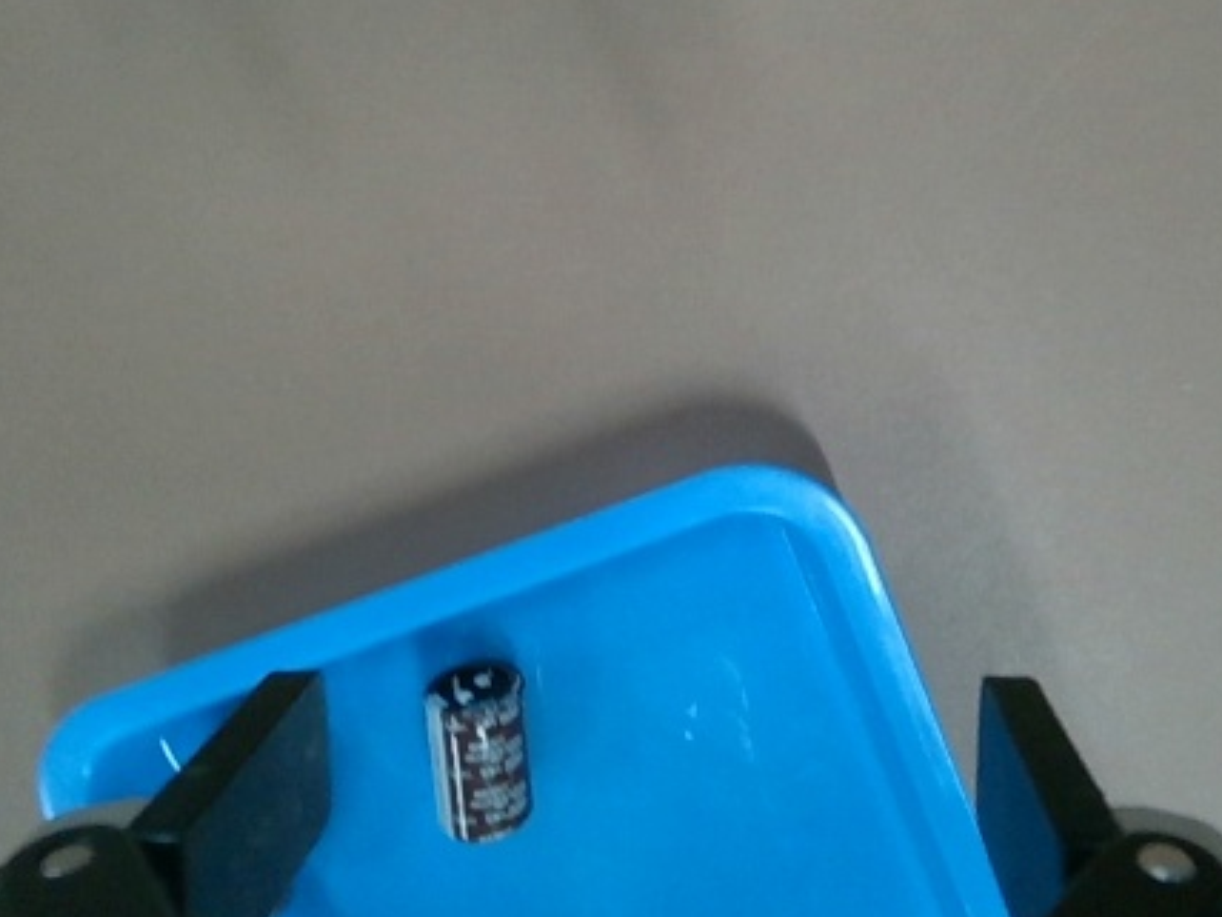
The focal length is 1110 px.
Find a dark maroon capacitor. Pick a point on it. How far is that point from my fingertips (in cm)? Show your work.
Where the fingertips would meet: at (653, 736), depth ≈ 16.4 cm
Dark maroon capacitor: at (475, 704), depth ≈ 32.7 cm
Ahead = object depth − fingertip depth = 32.7 − 16.4 = 16.3 cm
Right of the fingertips ≈ -6.3 cm
Down from the fingertips ≈ 5.2 cm
Straight-line distance = √(ahead² + right² + down²) = √(16.3² + (-6.3)² + 5.2²) = 18.2 cm
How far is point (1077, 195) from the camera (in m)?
0.322
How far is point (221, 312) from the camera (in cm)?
32.5
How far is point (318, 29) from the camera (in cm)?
30.7
